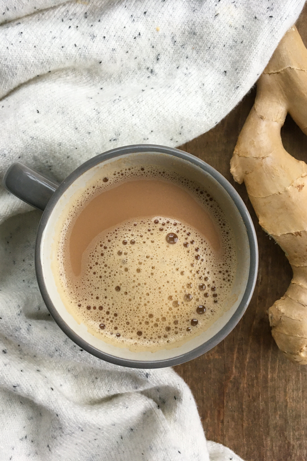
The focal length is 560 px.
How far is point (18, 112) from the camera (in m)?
0.272
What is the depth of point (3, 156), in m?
0.272
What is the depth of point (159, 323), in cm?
25.6
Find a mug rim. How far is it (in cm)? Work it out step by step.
Location: (243, 216)
Opposite edges: (110, 150), (189, 358)
Apparent span = √((189 - 110)² + (358 - 150)²) = 222 px
Physical span ≈ 9.3 cm
Depth = focal length × physical span / apparent span = 560 × 9.3 / 222 = 23.5 cm
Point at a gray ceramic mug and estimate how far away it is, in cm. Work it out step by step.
Location: (126, 159)
Opposite edges: (7, 172), (246, 306)
Apparent span = √((246 - 7)² + (306 - 172)²) = 274 px
Physical span ≈ 11.7 cm
Depth = focal length × physical span / apparent span = 560 × 11.7 / 274 = 23.9 cm
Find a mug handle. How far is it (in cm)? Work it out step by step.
Location: (29, 185)
Opposite edges: (5, 172), (50, 198)
Apparent span = √((50 - 5)² + (198 - 172)²) = 52 px
Physical span ≈ 2.2 cm
Depth = focal length × physical span / apparent span = 560 × 2.2 / 52 = 23.7 cm
